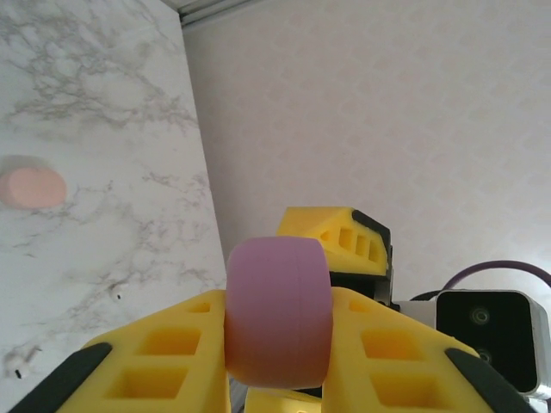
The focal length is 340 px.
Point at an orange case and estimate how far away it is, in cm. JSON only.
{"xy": [33, 187], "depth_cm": 33.1}
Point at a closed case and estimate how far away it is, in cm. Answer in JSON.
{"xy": [277, 310], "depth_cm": 7.8}
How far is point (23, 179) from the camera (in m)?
0.324
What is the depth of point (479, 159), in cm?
60.8
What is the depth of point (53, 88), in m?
0.398
